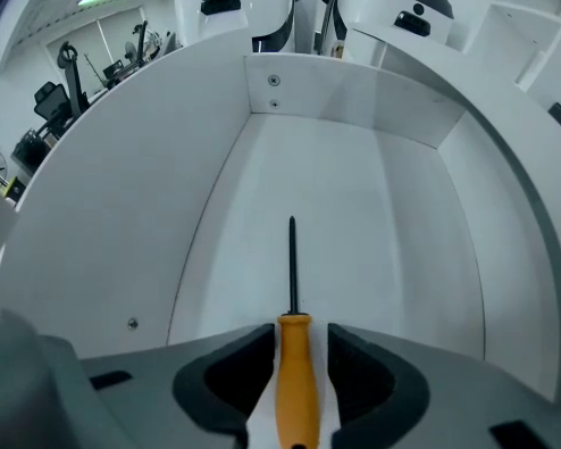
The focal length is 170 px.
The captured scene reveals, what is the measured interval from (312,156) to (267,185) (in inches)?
2.48

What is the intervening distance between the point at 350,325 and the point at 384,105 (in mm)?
254

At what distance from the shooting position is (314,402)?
79 mm

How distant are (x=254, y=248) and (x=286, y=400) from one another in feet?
0.373

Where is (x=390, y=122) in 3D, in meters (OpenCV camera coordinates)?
(0.145, -0.145, 0.191)

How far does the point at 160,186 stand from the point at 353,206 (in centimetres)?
15.1

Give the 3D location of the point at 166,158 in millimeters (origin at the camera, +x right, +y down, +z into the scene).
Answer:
(-75, -44, 102)

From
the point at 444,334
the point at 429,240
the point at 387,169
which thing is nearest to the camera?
the point at 444,334

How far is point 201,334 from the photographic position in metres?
0.105

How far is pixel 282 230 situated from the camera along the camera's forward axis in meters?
0.140

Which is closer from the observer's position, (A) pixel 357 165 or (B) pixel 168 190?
(B) pixel 168 190

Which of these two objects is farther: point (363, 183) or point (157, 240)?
point (363, 183)

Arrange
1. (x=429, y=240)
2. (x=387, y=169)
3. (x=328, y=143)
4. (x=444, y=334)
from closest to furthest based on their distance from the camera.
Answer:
(x=444, y=334) → (x=429, y=240) → (x=387, y=169) → (x=328, y=143)

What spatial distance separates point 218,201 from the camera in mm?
158

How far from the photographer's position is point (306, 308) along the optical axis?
0.362ft

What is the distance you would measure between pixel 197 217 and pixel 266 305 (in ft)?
0.311

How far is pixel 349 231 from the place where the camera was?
13.6cm

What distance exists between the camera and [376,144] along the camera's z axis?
7.54 inches

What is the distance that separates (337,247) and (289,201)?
59mm

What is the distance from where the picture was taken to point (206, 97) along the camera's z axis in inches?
4.98

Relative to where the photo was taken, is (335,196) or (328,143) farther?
(328,143)

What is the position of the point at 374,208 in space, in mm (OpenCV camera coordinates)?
(87, -16, 146)

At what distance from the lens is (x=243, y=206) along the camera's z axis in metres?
0.153
